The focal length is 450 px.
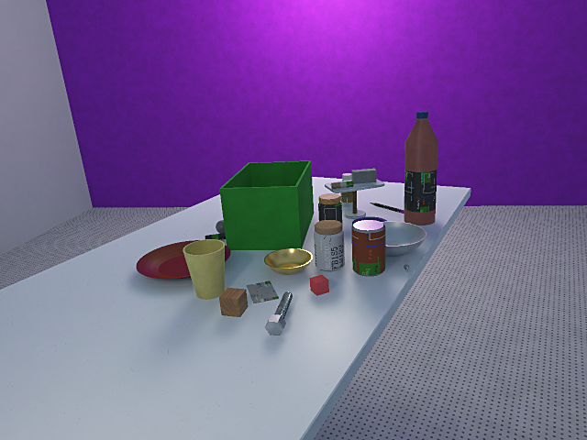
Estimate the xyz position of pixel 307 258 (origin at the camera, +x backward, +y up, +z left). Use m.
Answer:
(-1.064, -0.090, -0.034)

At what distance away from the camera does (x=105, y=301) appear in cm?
97.1

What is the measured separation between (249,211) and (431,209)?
1.681 feet

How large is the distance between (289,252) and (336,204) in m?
0.168

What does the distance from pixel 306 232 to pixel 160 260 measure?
1.319 ft

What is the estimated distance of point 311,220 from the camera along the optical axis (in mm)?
1374

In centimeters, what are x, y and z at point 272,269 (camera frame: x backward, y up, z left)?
(-101.1, -11.1, 4.7)

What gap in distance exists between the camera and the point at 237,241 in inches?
46.58

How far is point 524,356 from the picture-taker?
1.763m

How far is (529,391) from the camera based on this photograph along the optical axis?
1579 millimetres

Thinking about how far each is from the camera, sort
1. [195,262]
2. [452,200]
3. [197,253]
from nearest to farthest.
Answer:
[195,262] < [197,253] < [452,200]

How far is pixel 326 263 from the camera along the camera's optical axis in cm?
102.1

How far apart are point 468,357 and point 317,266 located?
42.12 inches

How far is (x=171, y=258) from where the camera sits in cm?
115.5

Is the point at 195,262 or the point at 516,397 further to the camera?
the point at 516,397

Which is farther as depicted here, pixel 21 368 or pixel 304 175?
pixel 304 175

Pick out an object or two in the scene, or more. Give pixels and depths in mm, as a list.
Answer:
- bottle (420,172): 1221 mm
- card (261,291): 961 mm
- bowl (288,260): 1088 mm
- bolt (277,319): 797 mm

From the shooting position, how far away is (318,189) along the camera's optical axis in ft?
5.585
